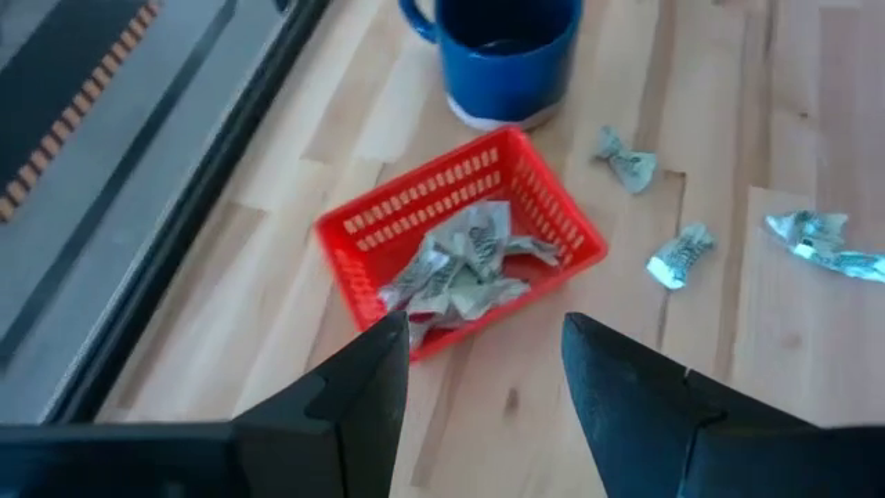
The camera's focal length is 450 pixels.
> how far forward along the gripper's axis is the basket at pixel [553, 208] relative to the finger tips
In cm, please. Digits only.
19.0
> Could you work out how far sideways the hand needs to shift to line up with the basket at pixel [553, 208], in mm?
right by 60
